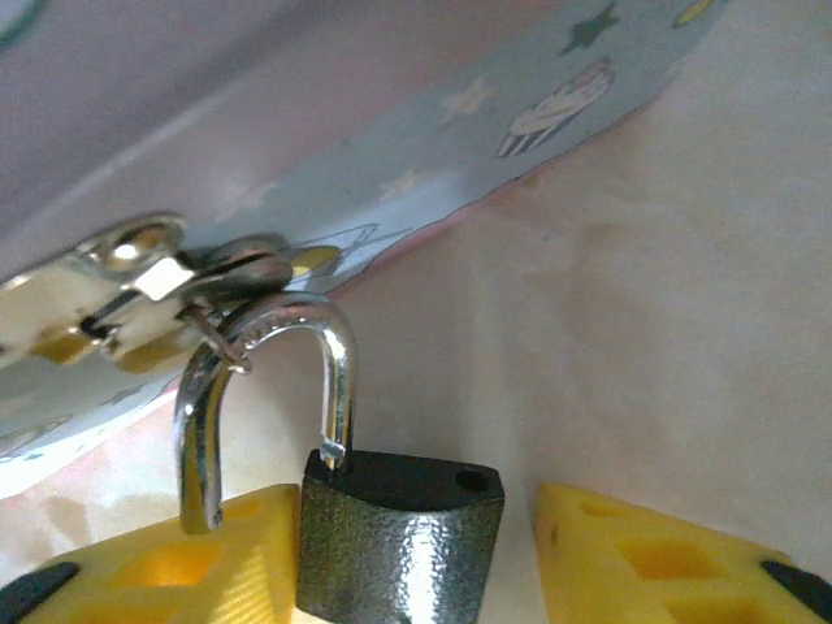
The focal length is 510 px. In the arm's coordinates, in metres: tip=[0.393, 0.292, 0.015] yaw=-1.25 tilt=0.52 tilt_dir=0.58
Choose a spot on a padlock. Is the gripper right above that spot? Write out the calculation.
Padlock: at (397, 527)
Where the gripper would land: (419, 510)
Gap right in the image ~ 0.000 m
Gap up in the image ~ 0.003 m
Image right, in the arm's axes = (cos(yaw), sin(yaw)) = (cos(-1.25), sin(-1.25)) = (0.315, -0.949)
Image up, in the arm's axes = (-sin(yaw), cos(yaw)) = (0.949, 0.315)
Move = gap right * image right + gap up * image up = 0.000 * (0.315, -0.949) + 0.003 * (0.949, 0.315) = (0.003, 0.001) m
New position = tip + move = (0.393, 0.292) + (0.003, 0.001) = (0.396, 0.293) m
Distance to move = sqrt(0.003**2 + 0.001**2) = 0.003 m
Lined up (within 0.02 m)? 0.003 < 0.02, so yes
